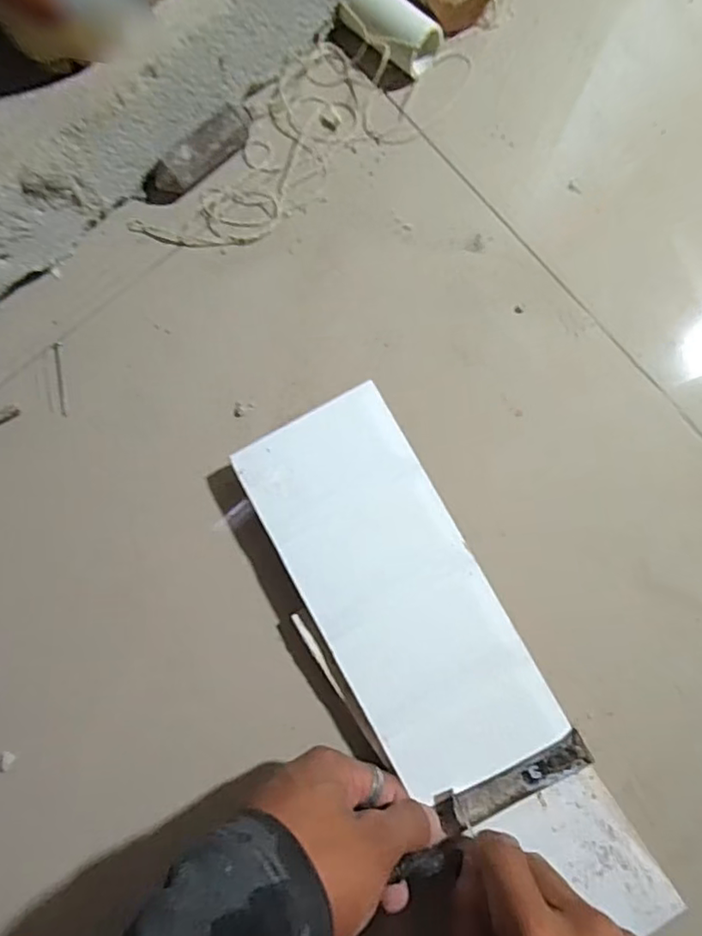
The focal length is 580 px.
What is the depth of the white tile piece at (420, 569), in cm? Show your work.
Edges: (295, 419), (498, 774)
Real span ≈ 23.8 cm
Span in the image = √((498 - 295)² + (774 - 419)²) = 409 px
Distance from the camera = focal length × real span / span in the image = 580 × 23.8 / 409 = 33.8 cm
